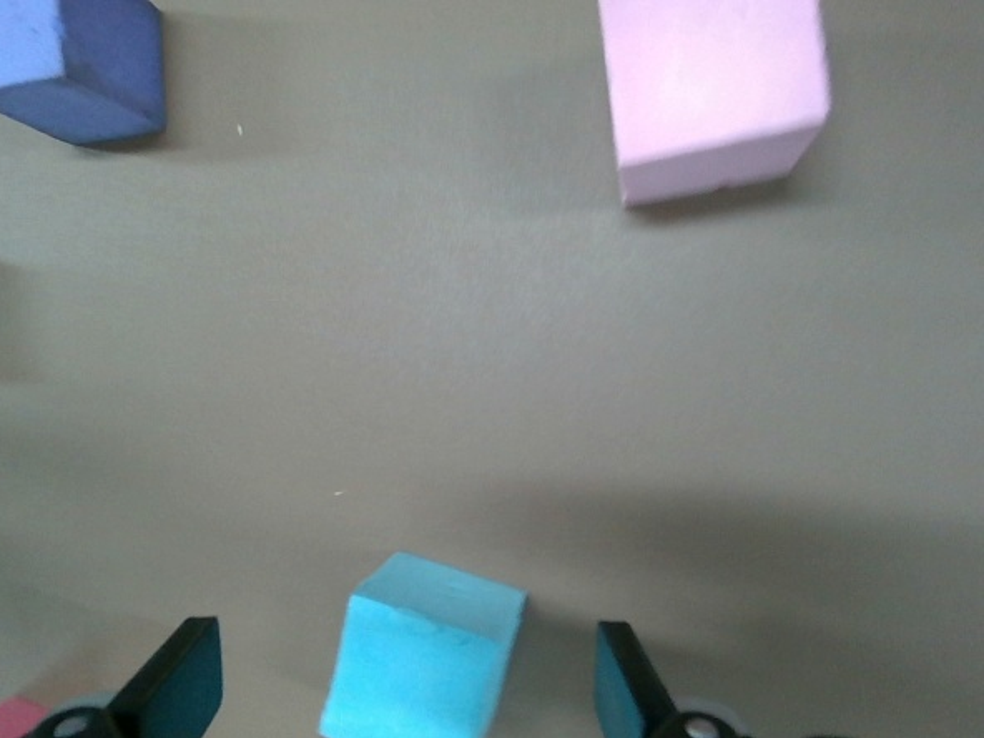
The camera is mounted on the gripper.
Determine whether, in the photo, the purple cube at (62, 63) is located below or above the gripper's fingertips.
In the photo, the purple cube at (62, 63) is above the gripper's fingertips.
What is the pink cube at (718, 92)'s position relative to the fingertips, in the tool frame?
9.4 cm to the right, 15.2 cm up and 5.4 cm forward from the fingertips.
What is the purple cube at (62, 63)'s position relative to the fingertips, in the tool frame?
15.2 cm to the left, 18.7 cm up and 12.5 cm forward from the fingertips.
